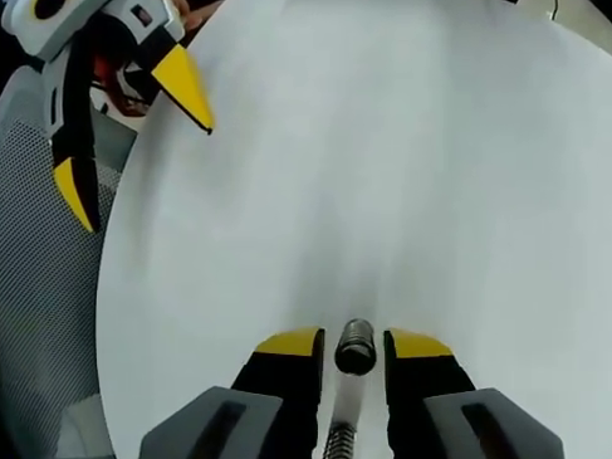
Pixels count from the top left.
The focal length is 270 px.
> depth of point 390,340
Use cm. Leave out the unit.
10.1
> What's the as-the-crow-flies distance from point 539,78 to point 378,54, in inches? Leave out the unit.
6.4
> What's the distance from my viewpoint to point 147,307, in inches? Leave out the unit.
6.8
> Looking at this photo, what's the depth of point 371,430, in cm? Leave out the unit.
12.5
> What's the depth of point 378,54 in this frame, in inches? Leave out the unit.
7.0
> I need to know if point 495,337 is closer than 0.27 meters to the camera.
yep
